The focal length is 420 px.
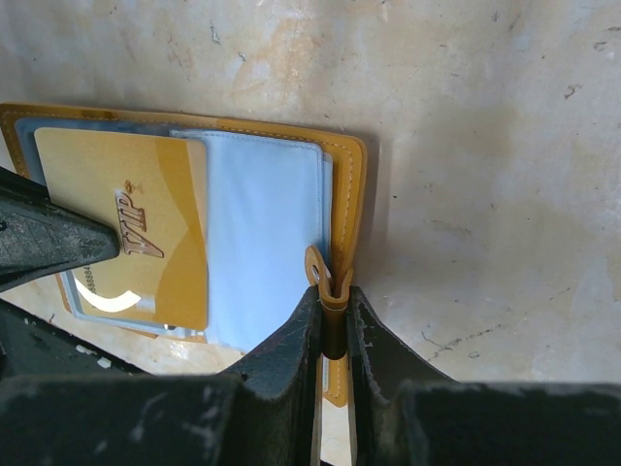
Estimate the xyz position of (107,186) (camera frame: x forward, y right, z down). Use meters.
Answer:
(0.161, -0.074, -0.017)

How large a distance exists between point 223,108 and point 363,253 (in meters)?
0.07

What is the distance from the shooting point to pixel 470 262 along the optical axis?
130mm

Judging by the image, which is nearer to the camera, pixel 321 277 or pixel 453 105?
pixel 453 105

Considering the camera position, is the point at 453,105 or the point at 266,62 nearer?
the point at 453,105

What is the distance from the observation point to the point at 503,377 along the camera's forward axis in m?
0.14

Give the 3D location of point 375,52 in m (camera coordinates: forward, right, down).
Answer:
(0.119, 0.019, -0.052)

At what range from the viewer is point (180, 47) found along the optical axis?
148 mm

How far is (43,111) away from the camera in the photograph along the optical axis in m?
0.17

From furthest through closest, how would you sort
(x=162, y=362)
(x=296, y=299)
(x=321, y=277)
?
(x=162, y=362), (x=296, y=299), (x=321, y=277)

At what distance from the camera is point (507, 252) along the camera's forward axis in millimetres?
123

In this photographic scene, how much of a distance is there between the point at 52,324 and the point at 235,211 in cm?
18.2

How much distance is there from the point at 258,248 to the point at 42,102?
120 mm

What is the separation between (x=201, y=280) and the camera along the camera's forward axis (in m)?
0.17

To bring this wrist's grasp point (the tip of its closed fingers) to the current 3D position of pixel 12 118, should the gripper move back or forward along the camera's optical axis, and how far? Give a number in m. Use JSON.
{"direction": "forward", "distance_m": 0.028}

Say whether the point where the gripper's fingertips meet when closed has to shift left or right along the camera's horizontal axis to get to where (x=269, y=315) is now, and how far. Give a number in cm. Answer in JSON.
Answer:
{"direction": "left", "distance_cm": 2.6}

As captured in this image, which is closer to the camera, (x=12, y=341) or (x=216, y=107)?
(x=216, y=107)

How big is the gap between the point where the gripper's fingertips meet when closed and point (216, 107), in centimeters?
7.8

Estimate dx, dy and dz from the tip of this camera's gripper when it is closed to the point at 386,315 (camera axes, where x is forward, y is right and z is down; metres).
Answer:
(0.003, 0.018, 0.009)

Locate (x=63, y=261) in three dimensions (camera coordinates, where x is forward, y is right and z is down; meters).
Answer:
(0.164, -0.092, 0.011)

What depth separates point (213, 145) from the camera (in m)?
0.15

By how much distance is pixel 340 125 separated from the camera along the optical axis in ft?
0.43

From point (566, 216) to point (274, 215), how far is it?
9.2cm

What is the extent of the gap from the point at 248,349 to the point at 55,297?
0.14 m

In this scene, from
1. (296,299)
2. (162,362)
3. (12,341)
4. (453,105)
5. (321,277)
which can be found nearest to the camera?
(453,105)

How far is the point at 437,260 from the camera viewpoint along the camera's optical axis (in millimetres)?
135

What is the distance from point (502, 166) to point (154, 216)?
0.12m
